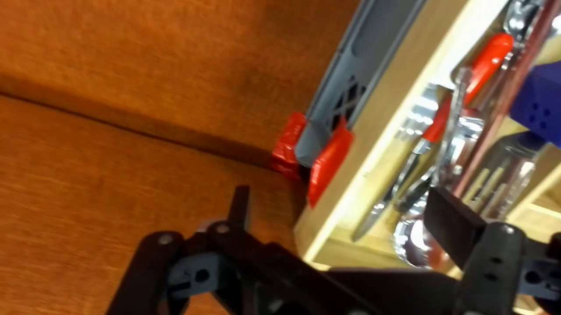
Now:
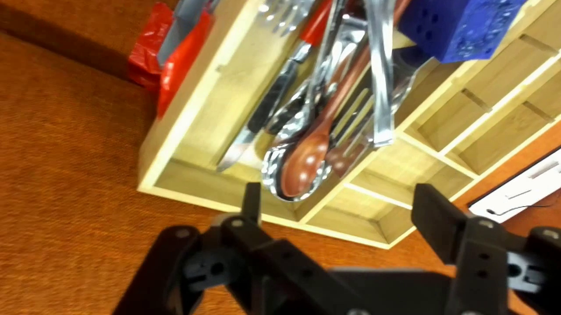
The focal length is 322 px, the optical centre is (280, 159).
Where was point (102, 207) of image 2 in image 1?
hidden
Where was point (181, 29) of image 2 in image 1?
[316, 131]
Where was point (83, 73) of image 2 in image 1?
[244, 171]
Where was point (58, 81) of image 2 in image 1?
[232, 181]
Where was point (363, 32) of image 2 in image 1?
[480, 128]
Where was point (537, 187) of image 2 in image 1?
out of view
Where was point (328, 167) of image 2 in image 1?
hidden
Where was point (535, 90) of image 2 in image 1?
out of view
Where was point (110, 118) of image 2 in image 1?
[269, 205]
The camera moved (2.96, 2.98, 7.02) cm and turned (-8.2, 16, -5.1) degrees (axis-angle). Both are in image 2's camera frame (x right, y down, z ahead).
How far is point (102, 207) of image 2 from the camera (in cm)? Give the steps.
Match in image 1: hidden, so can't triangulate
Depth ≈ 23.0 cm
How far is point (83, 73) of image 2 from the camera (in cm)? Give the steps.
Match in image 1: (244, 171)
Lens distortion: small
Without the rotation = (244, 171) rotated by (8.2, -16, 5.1) degrees = (148, 116)
Shift in x = 148 - 83 = 65 px
Pixels from centre = 148 - 280 = -132 px
Depth = (focal length × move right - pixels from centre × move ahead) / shift = (322 × 2.96 - (-132) × 7.02) / 65 = (953.12 - (-926.64)) / 65 = 1879.76 / 65 = 28.9 cm
